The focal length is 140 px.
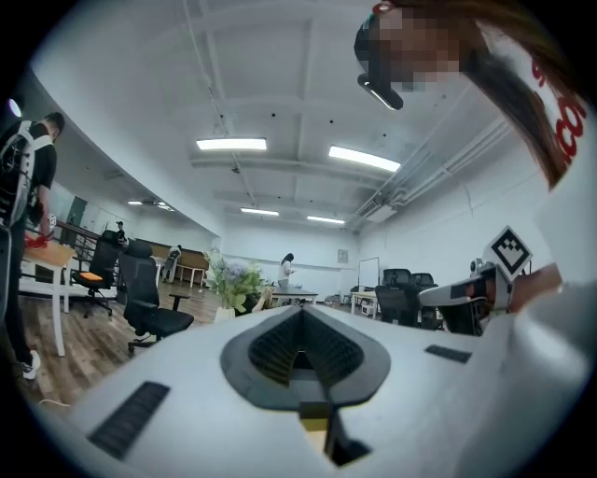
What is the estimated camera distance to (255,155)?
288.7cm

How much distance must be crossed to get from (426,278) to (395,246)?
7.659 feet

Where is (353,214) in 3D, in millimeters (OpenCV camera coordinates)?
(1788, -781, 4435)

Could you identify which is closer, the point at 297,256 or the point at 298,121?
the point at 298,121

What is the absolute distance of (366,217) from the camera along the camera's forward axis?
12.559 feet

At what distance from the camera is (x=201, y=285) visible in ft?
15.052

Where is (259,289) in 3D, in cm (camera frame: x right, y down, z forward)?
(-12.0, 16.1, 41.1)

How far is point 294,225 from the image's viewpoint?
5.402m

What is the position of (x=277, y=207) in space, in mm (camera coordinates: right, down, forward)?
(-702, -997, 4546)

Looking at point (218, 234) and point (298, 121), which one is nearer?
point (298, 121)

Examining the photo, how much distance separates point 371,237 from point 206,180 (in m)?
5.750

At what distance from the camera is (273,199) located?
4.416 m

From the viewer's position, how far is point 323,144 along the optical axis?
8.390ft

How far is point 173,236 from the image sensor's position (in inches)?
180.37

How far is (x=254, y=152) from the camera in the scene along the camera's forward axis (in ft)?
9.296

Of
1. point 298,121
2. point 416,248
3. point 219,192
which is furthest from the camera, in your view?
point 219,192

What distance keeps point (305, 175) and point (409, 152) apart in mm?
2375

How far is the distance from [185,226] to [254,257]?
3121mm

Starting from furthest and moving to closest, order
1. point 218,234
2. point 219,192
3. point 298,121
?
point 218,234 > point 219,192 > point 298,121

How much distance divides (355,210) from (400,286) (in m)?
3.815

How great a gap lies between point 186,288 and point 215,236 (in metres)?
2.135

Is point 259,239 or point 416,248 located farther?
point 259,239

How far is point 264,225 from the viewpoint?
5.299 metres
